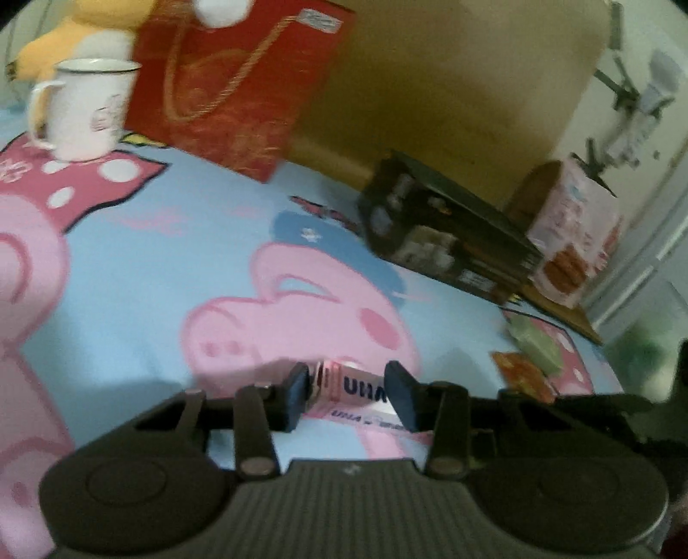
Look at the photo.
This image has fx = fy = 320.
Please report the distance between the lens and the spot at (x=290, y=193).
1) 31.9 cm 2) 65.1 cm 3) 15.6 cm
1) 31.9 cm

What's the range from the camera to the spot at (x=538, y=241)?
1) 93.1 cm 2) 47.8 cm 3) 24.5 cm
2) 47.8 cm

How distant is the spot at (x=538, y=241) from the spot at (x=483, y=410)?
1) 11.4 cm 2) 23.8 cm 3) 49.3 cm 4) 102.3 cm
3) 49.3 cm

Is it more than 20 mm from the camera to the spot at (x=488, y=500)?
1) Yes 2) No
1) Yes

